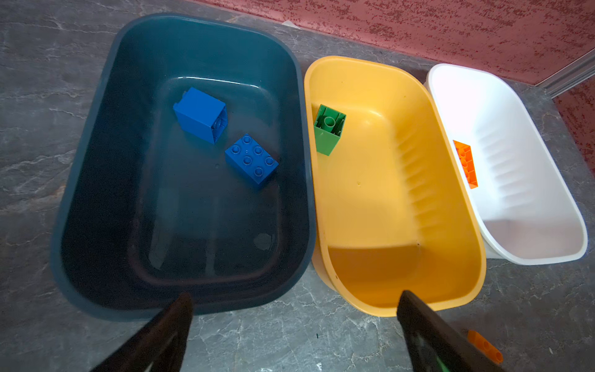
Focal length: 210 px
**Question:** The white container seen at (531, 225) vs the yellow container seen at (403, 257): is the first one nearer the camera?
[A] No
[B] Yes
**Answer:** A

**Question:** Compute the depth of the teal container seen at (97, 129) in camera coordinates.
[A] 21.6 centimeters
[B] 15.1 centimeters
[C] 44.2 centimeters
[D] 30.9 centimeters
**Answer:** B

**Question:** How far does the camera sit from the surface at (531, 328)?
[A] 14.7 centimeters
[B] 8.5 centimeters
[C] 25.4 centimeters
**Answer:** C

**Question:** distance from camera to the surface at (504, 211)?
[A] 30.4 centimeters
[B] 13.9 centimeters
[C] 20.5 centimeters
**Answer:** A

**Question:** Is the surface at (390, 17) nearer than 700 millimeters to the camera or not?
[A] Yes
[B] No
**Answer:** A

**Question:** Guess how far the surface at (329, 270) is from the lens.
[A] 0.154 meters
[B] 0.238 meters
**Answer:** A

